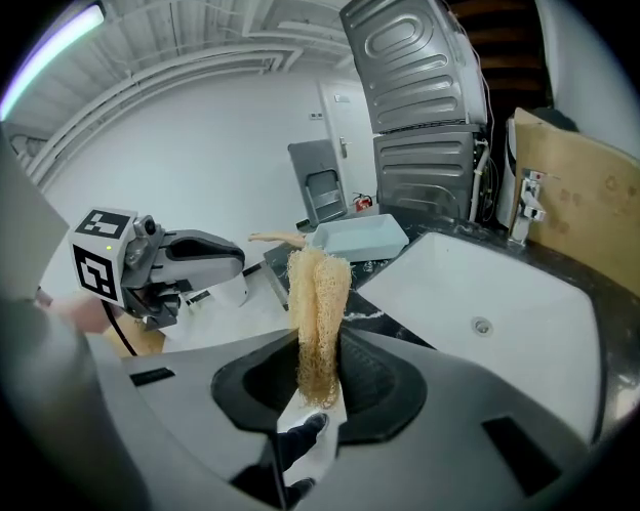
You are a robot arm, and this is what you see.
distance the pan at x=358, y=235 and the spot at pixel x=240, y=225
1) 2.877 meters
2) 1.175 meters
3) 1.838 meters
3)
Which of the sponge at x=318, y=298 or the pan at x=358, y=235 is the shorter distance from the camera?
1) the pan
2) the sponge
2)
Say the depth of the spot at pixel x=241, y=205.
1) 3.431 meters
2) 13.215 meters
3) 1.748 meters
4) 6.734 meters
3)
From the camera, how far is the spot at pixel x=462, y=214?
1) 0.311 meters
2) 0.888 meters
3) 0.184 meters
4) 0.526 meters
4)
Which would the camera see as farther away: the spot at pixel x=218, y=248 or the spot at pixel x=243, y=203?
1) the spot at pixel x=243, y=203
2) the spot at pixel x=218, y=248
1)
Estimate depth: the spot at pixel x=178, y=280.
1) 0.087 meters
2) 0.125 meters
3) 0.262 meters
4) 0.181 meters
2)
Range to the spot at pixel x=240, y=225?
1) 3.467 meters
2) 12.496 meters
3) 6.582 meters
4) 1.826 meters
4)
